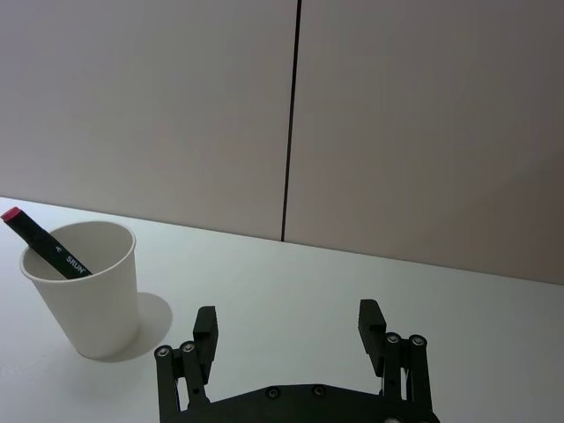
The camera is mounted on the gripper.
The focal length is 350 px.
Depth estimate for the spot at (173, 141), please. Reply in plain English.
In this image, the depth of the spot at (173, 141) is roughly 51.0 cm.
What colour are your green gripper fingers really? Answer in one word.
Black
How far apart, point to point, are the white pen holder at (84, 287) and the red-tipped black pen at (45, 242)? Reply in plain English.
The estimated distance from the red-tipped black pen at (45, 242) to the white pen holder at (84, 287) is 6.3 cm.
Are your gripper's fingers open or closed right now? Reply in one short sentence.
My gripper is open.
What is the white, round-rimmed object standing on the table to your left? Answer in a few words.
A white cup
